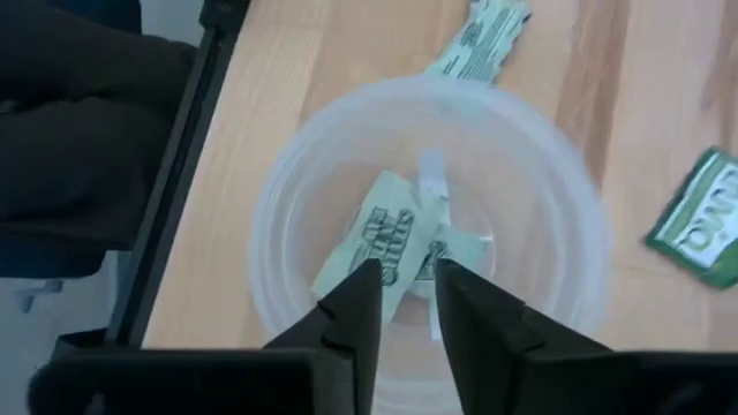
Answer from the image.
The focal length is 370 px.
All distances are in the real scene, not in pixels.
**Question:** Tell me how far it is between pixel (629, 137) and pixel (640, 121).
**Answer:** Around 0.9 cm.

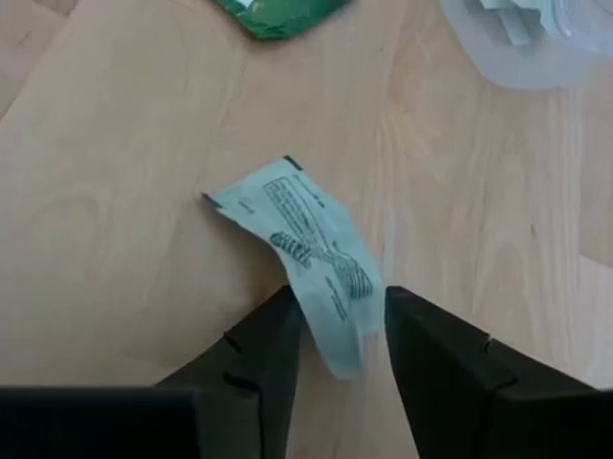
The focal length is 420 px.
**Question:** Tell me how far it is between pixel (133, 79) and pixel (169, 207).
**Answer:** Around 3.6 cm.

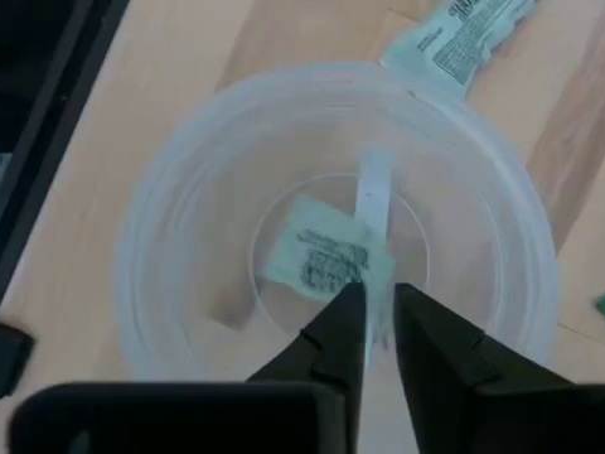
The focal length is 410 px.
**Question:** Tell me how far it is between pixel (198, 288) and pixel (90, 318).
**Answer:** Around 4.5 cm.

